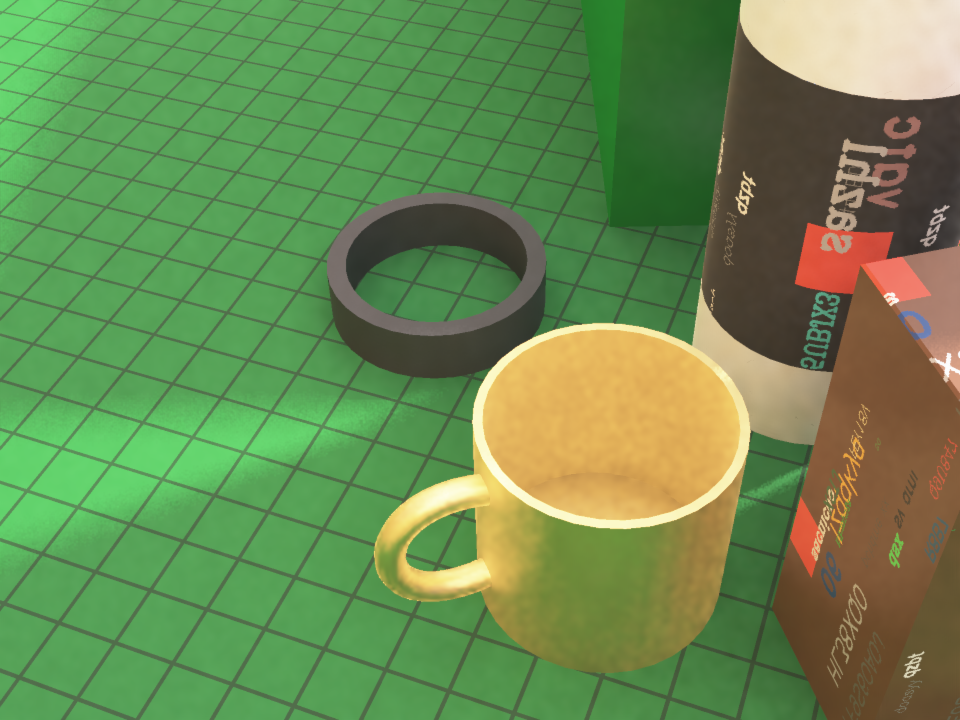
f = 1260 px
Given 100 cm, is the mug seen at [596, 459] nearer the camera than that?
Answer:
Yes
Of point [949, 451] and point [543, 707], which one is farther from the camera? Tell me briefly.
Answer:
Between point [949, 451] and point [543, 707], the one that lies farther from the camera is point [543, 707].
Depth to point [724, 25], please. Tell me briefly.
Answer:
Relative to the camera, point [724, 25] sits at a depth of 50.3 cm.
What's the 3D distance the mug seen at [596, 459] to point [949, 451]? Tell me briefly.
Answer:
The vector from the mug seen at [596, 459] to point [949, 451] has a length of 18.2 cm.
